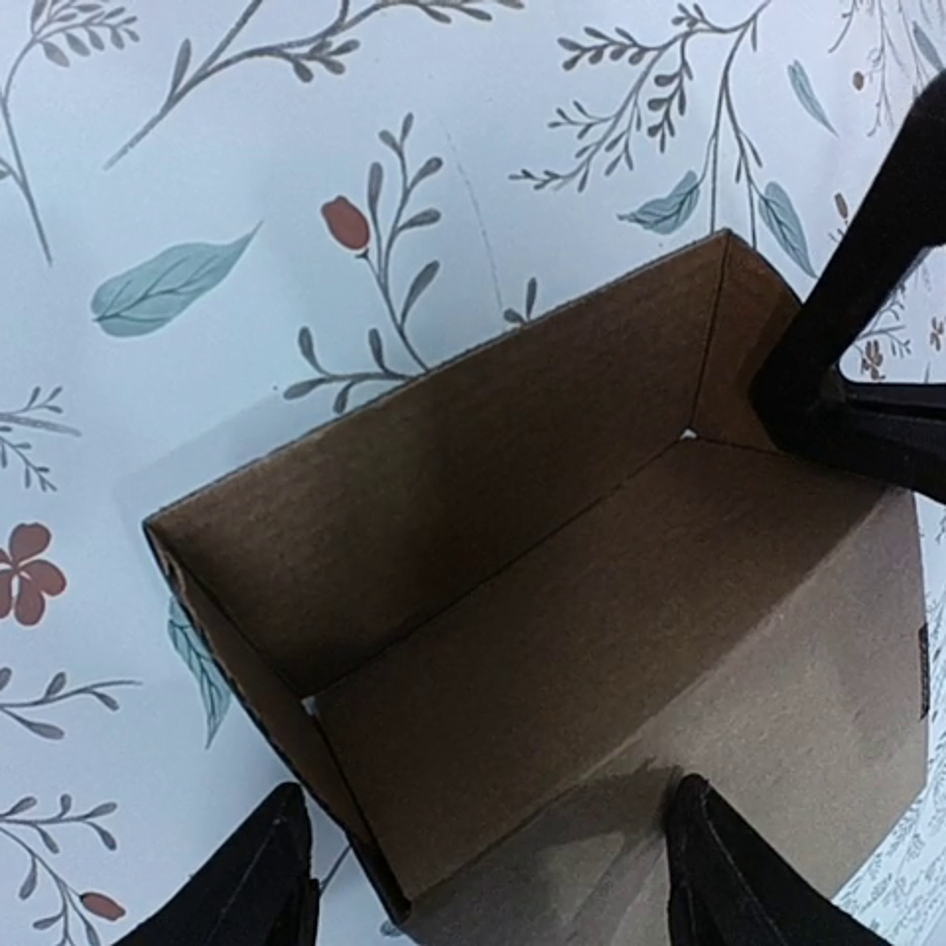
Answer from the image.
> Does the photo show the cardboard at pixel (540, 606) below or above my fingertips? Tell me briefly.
In the photo, the cardboard at pixel (540, 606) is above the fingertips.
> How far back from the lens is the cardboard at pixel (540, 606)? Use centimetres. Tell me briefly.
About 11.8 cm.
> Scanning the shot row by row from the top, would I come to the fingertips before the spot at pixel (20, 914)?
Yes.
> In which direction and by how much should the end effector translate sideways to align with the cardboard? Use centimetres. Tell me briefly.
It comes to 1.0 cm right.
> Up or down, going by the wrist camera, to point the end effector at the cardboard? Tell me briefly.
Up.
